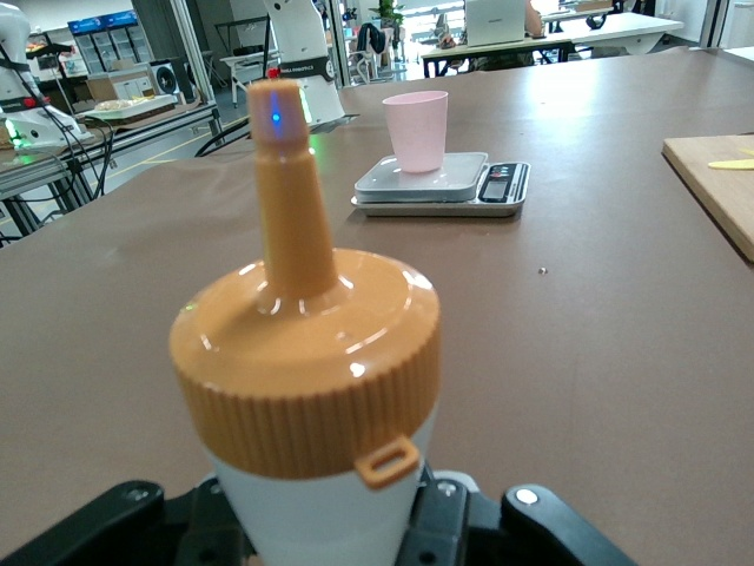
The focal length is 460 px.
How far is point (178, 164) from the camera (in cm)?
91.9
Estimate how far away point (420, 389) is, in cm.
8.0
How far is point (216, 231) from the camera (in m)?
0.580
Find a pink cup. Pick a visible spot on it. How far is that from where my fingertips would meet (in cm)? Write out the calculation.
Where the fingertips would meet: at (350, 451), depth ≈ 16.4 cm
Pink cup: at (417, 114), depth ≈ 50.8 cm
Forward = object depth - fingertip depth = 50.8 - 16.4 = 34.4 cm
Right of the fingertips ≈ 5.3 cm
Down from the fingertips ≈ -25.0 cm
Total distance = √(forward² + right² + down²) = √(34.4² + 5.3² + (-25.0)²) = 42.9 cm
